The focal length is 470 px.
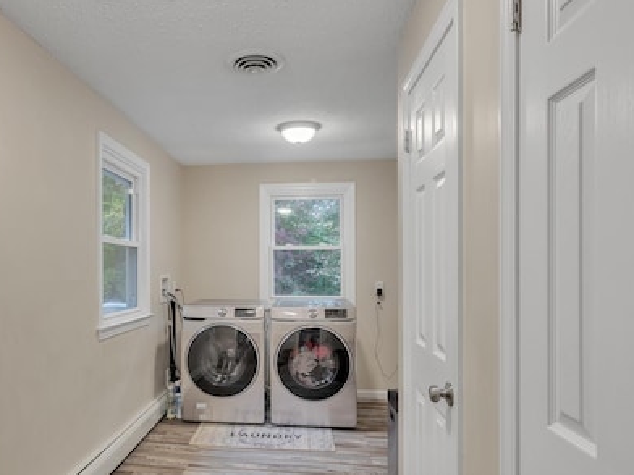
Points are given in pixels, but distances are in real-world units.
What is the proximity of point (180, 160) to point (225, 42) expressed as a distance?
244cm

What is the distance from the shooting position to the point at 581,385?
80 centimetres

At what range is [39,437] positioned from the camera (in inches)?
75.7

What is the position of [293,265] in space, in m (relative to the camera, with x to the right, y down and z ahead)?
(-0.26, 0.29, 4.70)

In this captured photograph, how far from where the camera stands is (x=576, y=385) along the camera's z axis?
81cm

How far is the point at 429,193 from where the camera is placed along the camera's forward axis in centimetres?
172

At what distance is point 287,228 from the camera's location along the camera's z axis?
15.5 feet

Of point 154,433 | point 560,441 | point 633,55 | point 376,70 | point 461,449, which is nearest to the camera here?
point 633,55

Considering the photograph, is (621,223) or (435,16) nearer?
(621,223)

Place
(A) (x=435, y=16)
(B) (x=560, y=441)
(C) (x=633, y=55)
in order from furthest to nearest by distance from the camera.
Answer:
(A) (x=435, y=16) → (B) (x=560, y=441) → (C) (x=633, y=55)

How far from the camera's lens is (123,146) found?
3041mm

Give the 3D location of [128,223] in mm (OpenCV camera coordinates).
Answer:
(-1448, -106, 3420)

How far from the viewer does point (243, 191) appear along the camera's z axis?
15.2 ft

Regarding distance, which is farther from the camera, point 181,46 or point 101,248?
point 101,248

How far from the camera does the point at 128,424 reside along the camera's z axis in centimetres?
297

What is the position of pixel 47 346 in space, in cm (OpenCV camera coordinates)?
(-127, 51, 202)

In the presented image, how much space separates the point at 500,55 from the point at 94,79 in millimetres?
2130

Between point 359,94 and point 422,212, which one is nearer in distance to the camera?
point 422,212

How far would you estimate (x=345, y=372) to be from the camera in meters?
3.62

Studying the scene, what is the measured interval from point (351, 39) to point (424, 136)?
27.7 inches

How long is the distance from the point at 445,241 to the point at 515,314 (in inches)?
20.9

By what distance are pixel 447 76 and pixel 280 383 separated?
2.74 meters

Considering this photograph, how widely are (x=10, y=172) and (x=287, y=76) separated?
1.46 meters
